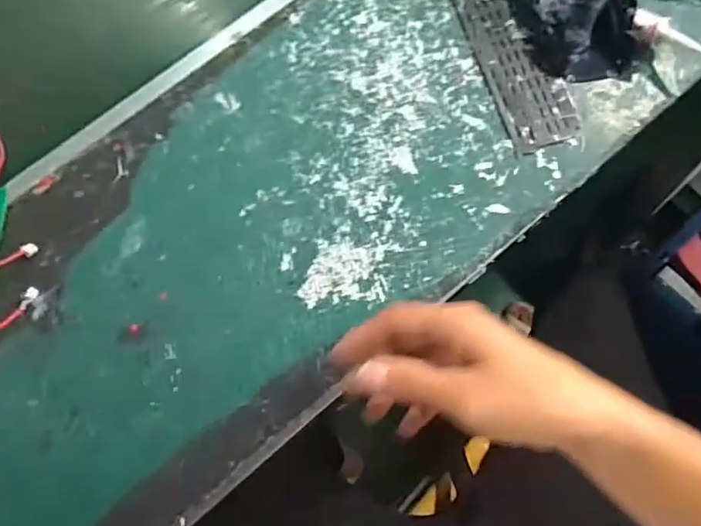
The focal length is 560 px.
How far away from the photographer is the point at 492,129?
0.420 metres

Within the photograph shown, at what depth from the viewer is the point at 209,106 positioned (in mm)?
462

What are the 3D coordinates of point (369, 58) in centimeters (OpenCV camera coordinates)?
(1.8, -16.5, 45.1)

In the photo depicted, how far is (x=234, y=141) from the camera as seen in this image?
45.3 centimetres

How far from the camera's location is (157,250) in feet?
1.460

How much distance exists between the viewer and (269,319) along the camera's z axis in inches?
16.50

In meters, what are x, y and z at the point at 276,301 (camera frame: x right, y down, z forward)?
(-0.050, 0.027, 0.420)

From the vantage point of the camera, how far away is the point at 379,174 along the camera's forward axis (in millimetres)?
427

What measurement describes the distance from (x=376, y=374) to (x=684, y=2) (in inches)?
15.70

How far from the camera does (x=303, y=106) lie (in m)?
0.450

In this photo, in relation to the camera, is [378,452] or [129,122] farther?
[378,452]

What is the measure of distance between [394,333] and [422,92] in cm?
21.3

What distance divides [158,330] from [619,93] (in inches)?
15.35

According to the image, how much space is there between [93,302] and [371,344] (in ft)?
0.738

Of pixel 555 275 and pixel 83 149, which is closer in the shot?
pixel 83 149

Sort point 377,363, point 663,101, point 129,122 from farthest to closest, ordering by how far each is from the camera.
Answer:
point 129,122 → point 663,101 → point 377,363

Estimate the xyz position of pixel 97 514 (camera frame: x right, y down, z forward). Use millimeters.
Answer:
(-158, 163, 400)

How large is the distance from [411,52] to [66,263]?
30.4 cm

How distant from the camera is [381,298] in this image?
405 mm

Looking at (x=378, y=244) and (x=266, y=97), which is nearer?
(x=378, y=244)

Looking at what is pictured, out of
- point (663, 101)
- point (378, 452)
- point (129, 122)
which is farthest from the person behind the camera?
point (378, 452)

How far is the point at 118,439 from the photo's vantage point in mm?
408

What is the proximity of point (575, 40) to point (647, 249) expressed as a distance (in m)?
0.785
